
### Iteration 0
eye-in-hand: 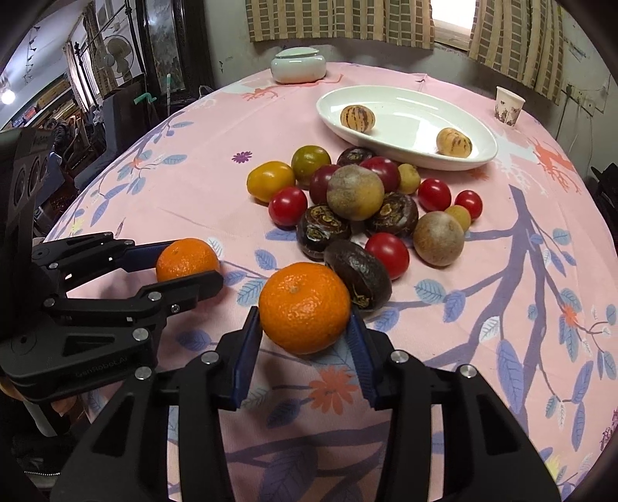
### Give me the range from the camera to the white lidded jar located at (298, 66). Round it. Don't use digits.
Forty-two centimetres.


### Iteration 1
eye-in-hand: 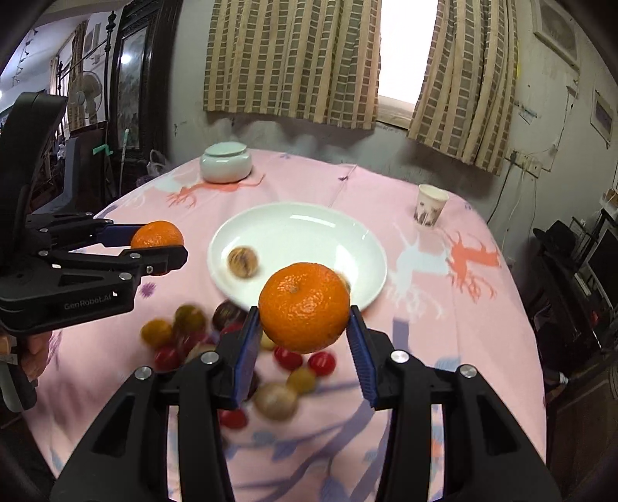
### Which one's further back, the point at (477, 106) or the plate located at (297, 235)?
The point at (477, 106).

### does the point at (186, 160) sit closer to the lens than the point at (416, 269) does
No.

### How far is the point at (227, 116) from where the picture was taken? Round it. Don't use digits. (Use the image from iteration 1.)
One hundred fourteen centimetres.


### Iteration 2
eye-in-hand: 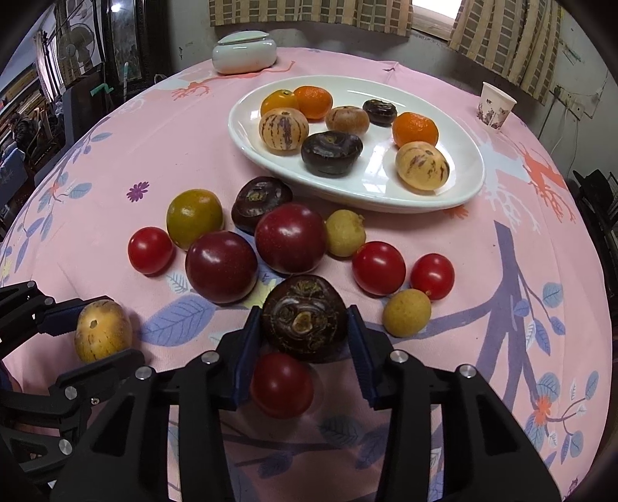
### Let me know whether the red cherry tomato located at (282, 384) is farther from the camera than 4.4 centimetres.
Yes.

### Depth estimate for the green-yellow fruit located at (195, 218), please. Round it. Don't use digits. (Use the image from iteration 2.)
Thirteen centimetres.

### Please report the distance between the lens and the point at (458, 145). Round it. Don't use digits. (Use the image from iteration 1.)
Seventy-four centimetres.

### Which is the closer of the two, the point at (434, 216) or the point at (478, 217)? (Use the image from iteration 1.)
The point at (434, 216).

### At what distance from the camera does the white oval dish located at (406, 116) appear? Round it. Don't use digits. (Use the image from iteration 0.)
Thirty-one centimetres.

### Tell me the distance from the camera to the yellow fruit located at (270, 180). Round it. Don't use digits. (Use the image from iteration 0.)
Nineteen centimetres.

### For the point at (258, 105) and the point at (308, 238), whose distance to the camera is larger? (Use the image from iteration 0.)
The point at (258, 105).

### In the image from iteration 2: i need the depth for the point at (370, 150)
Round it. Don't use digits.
Twenty-one centimetres.

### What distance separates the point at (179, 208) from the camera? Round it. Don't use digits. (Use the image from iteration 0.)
Twenty-two centimetres.

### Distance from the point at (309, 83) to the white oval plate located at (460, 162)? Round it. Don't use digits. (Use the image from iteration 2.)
Twenty-one centimetres.

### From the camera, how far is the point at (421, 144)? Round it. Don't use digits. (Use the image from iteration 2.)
Sixteen centimetres.

